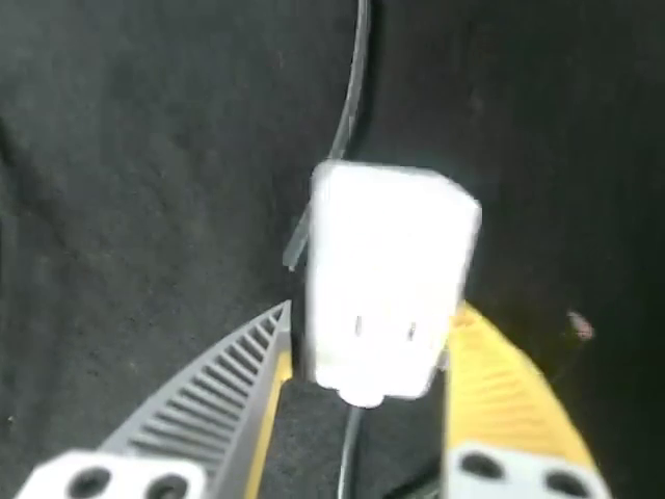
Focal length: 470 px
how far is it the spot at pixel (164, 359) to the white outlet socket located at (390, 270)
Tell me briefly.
Best guess: 6.9 cm.
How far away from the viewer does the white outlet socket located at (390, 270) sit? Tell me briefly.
About 10.7 cm from the camera.
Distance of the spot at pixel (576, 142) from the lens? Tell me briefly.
Around 11.3 cm.
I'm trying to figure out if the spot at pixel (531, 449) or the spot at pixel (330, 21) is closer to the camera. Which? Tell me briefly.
Should be the spot at pixel (531, 449).
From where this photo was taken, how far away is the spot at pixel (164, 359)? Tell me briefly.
Looks like 13.2 cm.
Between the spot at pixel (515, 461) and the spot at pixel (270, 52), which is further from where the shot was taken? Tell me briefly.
My answer is the spot at pixel (270, 52).
